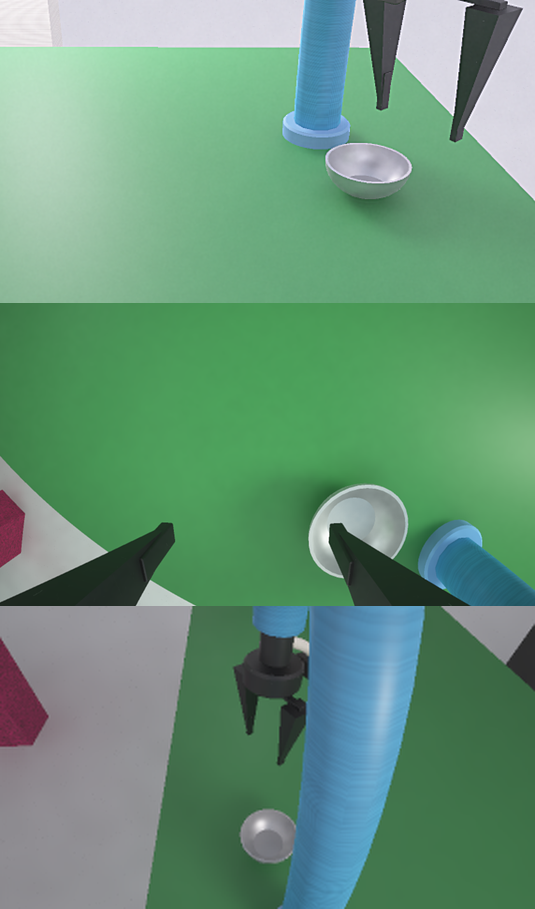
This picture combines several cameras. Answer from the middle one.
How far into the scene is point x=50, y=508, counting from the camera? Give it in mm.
1105 mm or so.
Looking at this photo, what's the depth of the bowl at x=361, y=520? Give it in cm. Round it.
Its depth is about 26 cm.
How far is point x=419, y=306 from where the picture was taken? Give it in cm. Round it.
About 23 cm from the camera.
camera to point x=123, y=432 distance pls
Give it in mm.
Depth: 254 mm.
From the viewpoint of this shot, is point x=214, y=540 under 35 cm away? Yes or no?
yes
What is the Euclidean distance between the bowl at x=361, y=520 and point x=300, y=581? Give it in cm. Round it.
Around 10 cm, point to point.
